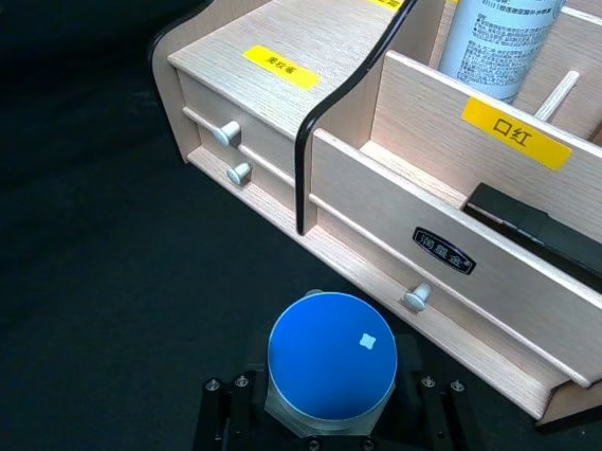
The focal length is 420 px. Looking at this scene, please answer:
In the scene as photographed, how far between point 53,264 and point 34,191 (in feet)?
0.22

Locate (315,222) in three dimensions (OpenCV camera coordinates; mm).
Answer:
(9, -2, 263)

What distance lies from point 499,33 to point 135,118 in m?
0.27

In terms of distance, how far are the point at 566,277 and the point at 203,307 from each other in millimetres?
182

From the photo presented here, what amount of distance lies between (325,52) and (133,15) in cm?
28.4

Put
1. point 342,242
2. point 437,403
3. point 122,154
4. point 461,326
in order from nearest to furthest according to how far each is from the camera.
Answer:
point 437,403 → point 461,326 → point 342,242 → point 122,154

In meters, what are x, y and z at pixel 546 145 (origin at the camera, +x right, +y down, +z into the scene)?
(0.108, -0.035, 0.179)

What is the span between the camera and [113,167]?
307 mm

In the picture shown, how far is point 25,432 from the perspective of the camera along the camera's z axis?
0.685 feet

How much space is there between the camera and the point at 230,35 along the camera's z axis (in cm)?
25.5

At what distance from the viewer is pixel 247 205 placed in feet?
0.93

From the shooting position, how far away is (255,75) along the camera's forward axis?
233 millimetres

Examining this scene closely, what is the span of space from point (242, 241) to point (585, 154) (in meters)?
0.19

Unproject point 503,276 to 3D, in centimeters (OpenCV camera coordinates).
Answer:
(8.4, 2.1, 17.0)

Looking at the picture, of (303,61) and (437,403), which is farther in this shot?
(303,61)

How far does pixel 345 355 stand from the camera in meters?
0.16

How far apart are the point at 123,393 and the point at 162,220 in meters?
0.11

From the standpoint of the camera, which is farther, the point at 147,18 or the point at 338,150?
the point at 147,18

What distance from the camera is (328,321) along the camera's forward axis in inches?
6.37

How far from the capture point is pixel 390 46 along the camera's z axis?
20.8cm

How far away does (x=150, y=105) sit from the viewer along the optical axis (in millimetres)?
346

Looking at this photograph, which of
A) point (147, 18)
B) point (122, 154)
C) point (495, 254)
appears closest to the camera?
point (495, 254)

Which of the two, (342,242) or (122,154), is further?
(122,154)
